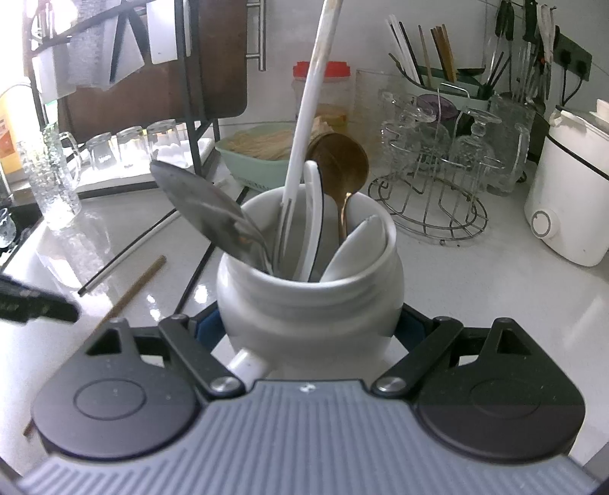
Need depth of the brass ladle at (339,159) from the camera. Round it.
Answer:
Roughly 11 centimeters
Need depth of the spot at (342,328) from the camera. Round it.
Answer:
Roughly 8 centimeters
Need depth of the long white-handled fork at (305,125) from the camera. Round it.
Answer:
Roughly 10 centimeters
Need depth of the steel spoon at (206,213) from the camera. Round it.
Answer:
Roughly 8 centimeters
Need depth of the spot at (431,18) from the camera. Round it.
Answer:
Roughly 37 centimeters
